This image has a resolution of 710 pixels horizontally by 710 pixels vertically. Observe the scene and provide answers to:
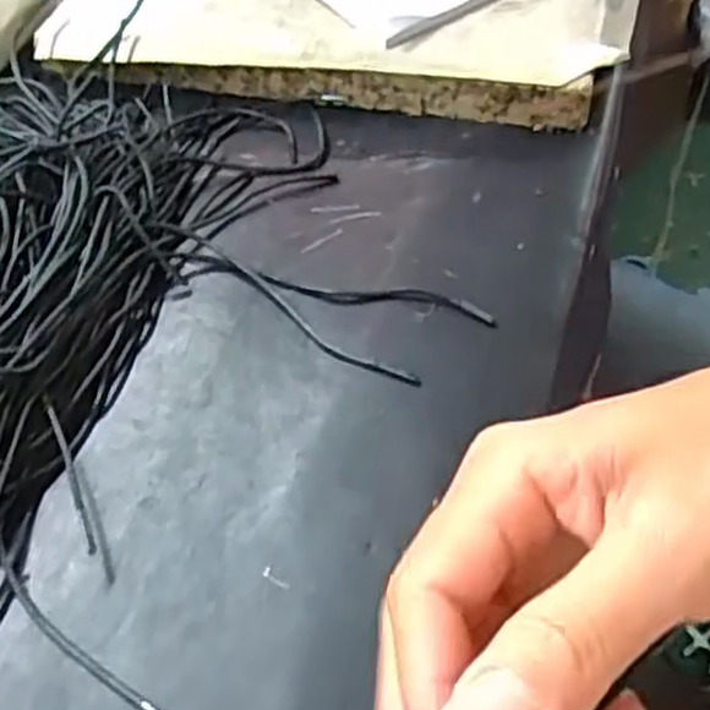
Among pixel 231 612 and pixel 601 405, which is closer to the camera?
pixel 601 405

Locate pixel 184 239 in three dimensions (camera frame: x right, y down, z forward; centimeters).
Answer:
(-7.5, -5.1, 38.7)

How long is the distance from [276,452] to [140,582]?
0.206 feet

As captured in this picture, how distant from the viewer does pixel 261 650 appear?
0.927 feet

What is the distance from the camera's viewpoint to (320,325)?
363 millimetres

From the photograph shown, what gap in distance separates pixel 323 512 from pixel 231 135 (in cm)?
21.8

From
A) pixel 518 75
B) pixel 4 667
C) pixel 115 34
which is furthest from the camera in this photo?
pixel 115 34

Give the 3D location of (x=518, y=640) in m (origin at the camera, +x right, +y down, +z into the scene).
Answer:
(0.031, 0.055, 0.185)

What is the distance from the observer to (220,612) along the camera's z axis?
0.958 ft

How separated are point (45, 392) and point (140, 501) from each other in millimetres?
56

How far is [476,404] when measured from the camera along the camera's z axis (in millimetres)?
335

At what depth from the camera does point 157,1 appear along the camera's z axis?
0.479 meters

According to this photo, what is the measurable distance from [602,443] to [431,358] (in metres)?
0.147

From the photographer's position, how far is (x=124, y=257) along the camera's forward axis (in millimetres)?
373

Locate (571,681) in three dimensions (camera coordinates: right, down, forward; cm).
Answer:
(4.0, 6.0, 18.1)

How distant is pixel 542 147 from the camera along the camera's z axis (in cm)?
42.1

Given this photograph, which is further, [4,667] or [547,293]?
[547,293]

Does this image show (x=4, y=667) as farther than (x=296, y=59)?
No

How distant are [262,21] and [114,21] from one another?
0.084 metres

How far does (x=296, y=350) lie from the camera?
0.356 metres

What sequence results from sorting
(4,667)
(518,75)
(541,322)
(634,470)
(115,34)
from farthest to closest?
(115,34)
(518,75)
(541,322)
(4,667)
(634,470)

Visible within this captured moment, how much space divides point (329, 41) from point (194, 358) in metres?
0.190

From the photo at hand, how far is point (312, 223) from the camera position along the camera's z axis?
40.1 cm
